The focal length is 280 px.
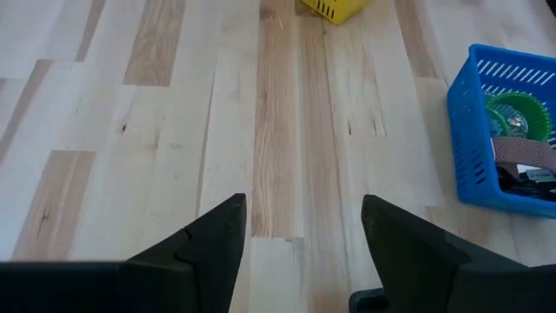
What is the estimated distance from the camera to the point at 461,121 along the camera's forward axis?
263 mm

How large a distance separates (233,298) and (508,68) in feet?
1.084

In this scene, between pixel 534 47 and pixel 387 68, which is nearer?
pixel 387 68

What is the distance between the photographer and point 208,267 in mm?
66

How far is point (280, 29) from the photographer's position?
32.8cm

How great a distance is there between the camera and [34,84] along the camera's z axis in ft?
0.881

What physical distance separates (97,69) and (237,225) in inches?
11.01

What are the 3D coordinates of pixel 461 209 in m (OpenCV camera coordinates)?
(0.167, 0.046, 0.255)

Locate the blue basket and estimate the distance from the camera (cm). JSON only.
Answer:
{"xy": [473, 156], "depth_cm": 23.2}

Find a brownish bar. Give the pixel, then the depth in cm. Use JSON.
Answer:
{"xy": [526, 156], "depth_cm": 21.7}

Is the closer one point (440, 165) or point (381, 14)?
point (440, 165)

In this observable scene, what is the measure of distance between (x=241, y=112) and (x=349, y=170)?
0.118 m

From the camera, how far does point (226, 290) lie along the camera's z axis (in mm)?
81

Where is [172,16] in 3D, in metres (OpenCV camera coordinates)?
(-0.122, -0.163, 0.321)

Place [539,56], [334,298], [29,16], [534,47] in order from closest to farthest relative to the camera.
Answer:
[334,298]
[539,56]
[29,16]
[534,47]

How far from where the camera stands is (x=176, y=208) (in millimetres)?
233

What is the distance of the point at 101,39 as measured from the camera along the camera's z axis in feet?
0.980

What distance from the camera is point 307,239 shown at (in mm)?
232

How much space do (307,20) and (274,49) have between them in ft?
0.208
